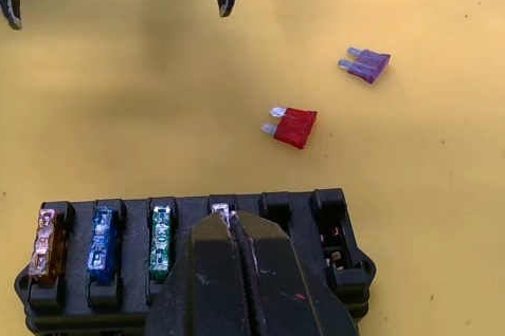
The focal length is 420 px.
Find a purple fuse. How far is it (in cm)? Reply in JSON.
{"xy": [367, 63], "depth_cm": 17.6}
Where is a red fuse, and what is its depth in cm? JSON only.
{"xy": [292, 127], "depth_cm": 15.8}
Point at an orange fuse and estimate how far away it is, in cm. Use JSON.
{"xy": [47, 246], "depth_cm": 10.9}
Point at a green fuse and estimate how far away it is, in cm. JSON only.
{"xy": [162, 239], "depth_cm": 11.1}
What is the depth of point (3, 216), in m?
0.141
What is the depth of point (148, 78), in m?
0.173
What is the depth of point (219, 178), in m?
0.149
